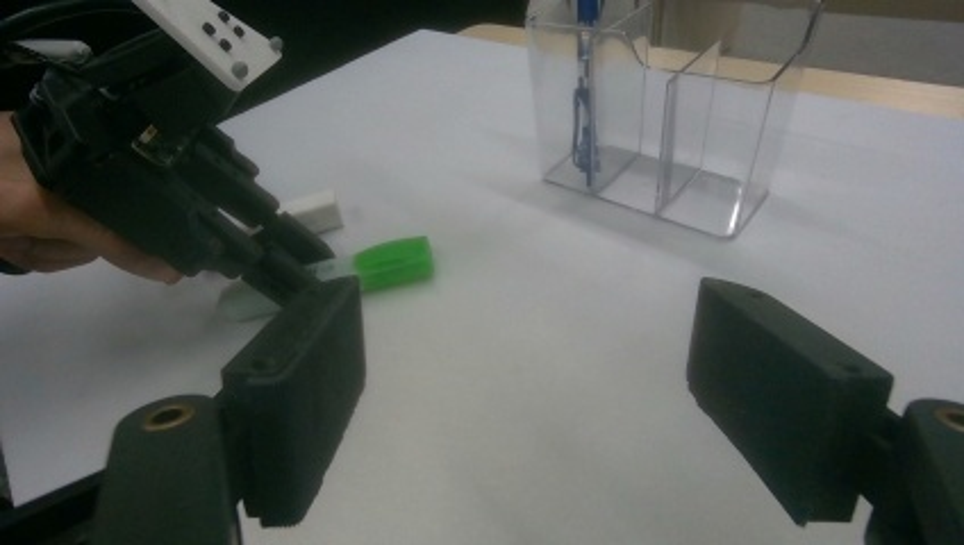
How wide is the bright green cap, for grasping purposes?
=> Approximately 24mm
Depth of the bright green cap from the viewer?
=> Approximately 273mm
What's the physical length of the bright green cap?
=> Approximately 41mm
what depth is the holder at
=> Approximately 230mm
